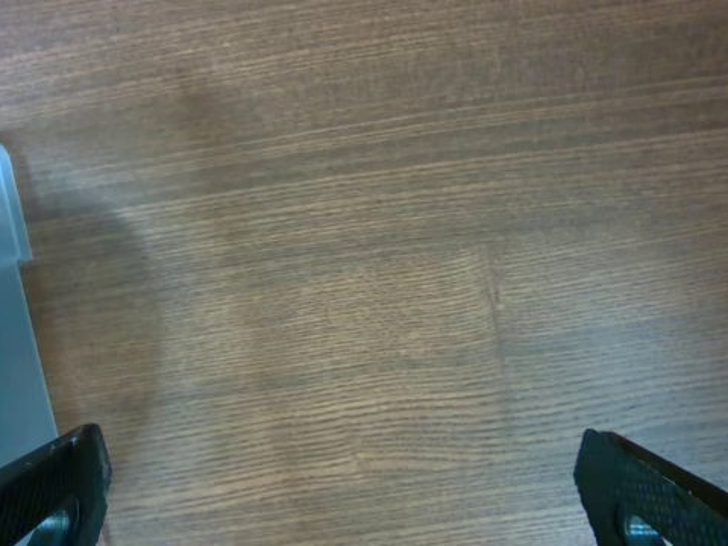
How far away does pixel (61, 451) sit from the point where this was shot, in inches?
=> 3.1 inches.
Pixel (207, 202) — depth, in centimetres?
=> 24.6 centimetres.
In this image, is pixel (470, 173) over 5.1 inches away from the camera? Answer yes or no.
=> Yes.
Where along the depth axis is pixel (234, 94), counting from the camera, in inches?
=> 10.0 inches.
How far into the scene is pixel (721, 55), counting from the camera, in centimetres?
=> 25.6 centimetres.
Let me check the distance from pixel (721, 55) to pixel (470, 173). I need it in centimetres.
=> 14.7 centimetres.
